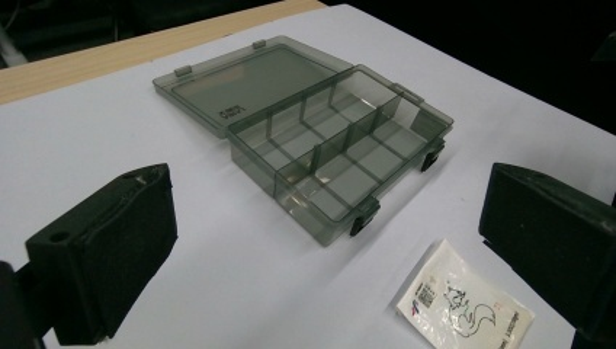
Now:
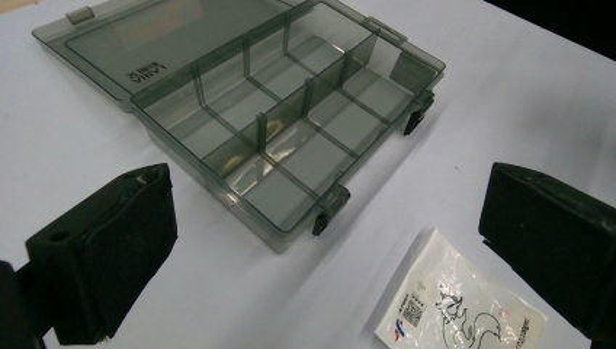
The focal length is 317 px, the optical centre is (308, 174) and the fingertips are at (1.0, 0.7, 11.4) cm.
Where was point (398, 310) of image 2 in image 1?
[414, 293]
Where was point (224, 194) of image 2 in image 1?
[289, 197]
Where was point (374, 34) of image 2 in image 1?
[399, 95]
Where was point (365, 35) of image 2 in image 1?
[392, 96]
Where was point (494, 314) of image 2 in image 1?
[490, 306]
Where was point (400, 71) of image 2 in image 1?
[418, 124]
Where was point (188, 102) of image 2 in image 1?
[258, 135]
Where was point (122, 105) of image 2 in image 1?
[217, 132]
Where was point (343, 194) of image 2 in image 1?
[374, 205]
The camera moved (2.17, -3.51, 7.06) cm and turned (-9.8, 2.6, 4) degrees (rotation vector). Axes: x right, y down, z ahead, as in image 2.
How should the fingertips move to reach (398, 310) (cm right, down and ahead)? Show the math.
In image 1: (414, 293)
Lens distortion: small
With the camera's turn undone = (414, 293) rotated by (9.8, -2.6, -4) degrees = (400, 227)
Parallax in y = 227 − 310 = -83 px
Pixels from centre = 227 − 174 = 53 px
Depth = (focal length × move down − pixels from centre × move ahead) / parallax = (317 × (-3.51) − 53 × 7.06) / (-83) = (-1112.67 − 374.18) / (-83) = -1486.85 / (-83) = 17.9 cm
Right of the camera = (x − centre x) × depth / focal length = (398 − 308) × 17.9 / 317 = 5.1 cm
Down from the camera = (y − centre y) × depth / focal length = (310 − 174) × 17.9 / 317 = 7.7 cm
Offset = (right, down, depth) − fingertips = (5.1, 7.7, 17.9) − (1.0, 0.7, 11.4) = (4.1, 7.0, 6.5) cm
Would the fingertips close on that exact spot? no
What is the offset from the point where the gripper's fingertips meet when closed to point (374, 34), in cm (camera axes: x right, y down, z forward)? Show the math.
In image 1: (399, 95)
Lens distortion: small
With the camera's turn undone = (399, 95) rotated by (9.8, -2.6, -4) degrees = (381, 29)
Parallax in x = 381 − 374 = 7 px, too small to triangulate
Estimated depth ≈ 26.4 cm
Right of the camera = (x − centre x) × depth / focal length = (374 − 308) × 26.4 / 317 = 5.5 cm
Down from the camera = (y − centre y) × depth / focal length = (34 − 174) × 26.4 / 317 = -11.7 cm
Offset = (right, down, depth) − fingertips = (5.5, -11.7, 26.4) − (1.0, 0.7, 11.4) = (4.5, -12.4, 15.0) cm
Would the fingertips close on that exact spot? no
